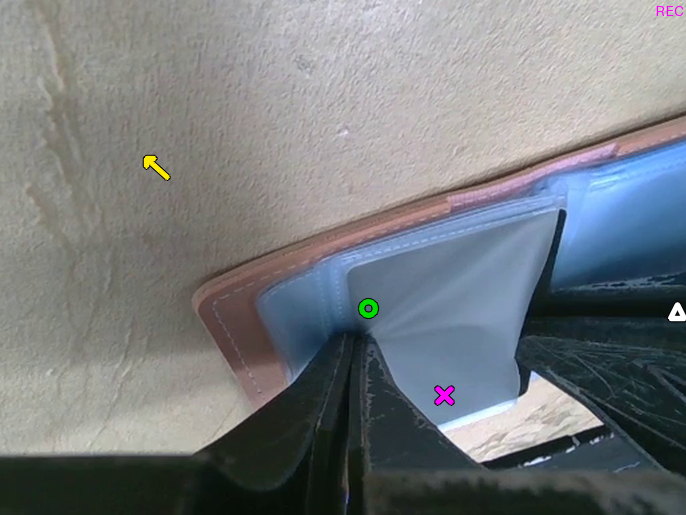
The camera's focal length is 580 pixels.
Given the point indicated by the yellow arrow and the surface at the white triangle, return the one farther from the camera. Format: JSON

{"result": "surface at the white triangle"}

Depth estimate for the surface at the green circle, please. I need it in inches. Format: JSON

{"result_in": 5.5}

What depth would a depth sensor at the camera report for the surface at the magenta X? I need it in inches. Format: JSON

{"result_in": 7.0}

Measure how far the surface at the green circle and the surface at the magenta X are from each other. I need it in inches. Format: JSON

{"result_in": 2.1}

